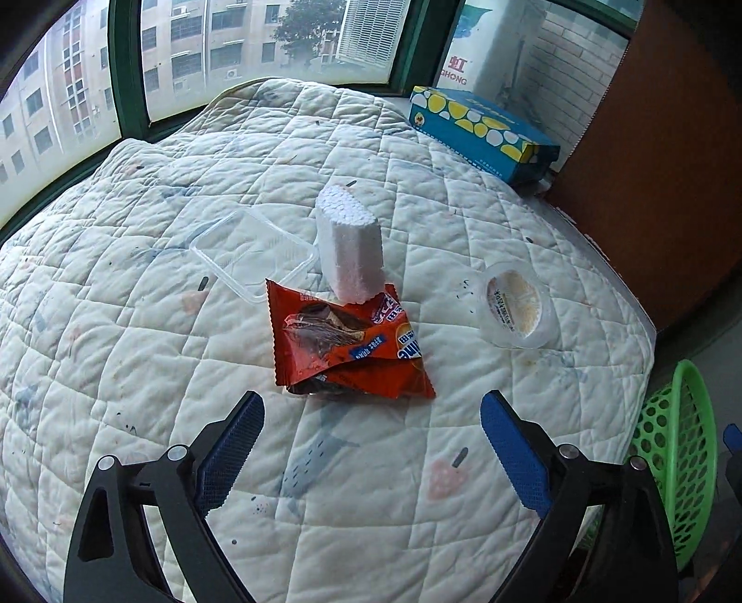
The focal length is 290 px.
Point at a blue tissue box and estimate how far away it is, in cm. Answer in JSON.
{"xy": [482, 132], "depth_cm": 32.1}
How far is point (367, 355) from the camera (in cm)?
15.1
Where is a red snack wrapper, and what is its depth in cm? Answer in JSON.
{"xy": [328, 346], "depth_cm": 15.1}
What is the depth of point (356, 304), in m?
0.19
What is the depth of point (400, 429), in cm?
16.3
